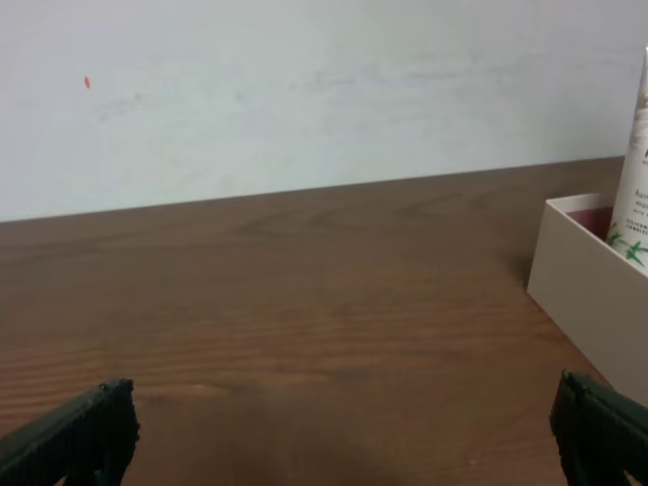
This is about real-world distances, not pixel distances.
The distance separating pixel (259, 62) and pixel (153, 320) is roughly 32.8 cm.
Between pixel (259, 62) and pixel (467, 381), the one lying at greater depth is pixel (259, 62).
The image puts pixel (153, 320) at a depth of 39.6 cm.
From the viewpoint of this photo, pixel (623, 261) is 26.7 cm away.
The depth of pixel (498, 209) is 53.5 cm.
